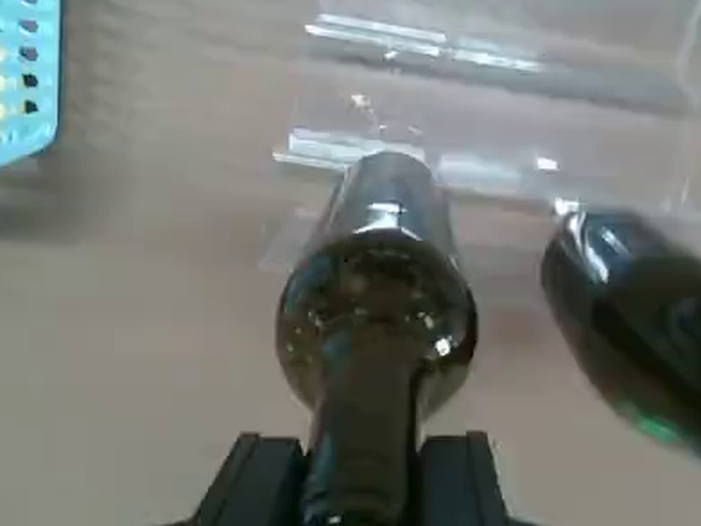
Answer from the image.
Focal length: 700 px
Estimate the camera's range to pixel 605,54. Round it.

54 centimeters

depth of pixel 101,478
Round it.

69 centimeters

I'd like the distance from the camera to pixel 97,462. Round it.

68 centimeters

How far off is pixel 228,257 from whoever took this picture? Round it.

61 centimeters

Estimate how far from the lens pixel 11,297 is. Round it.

64 centimeters

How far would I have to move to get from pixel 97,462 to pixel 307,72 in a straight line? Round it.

42 centimeters

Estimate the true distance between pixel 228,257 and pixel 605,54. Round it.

36 centimeters

